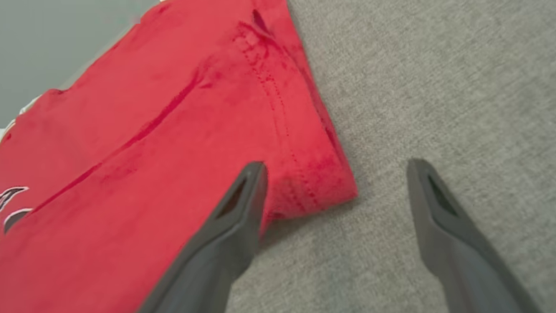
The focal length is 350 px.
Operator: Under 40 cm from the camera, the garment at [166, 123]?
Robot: Yes.
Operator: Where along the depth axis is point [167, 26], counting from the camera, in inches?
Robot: The depth is 9.6 in.
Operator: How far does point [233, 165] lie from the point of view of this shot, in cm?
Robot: 14.7 cm or so.
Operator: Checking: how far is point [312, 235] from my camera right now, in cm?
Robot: Roughly 12.2 cm.
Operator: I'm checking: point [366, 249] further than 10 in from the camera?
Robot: No.
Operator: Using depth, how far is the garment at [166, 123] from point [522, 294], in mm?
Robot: Roughly 165 mm.
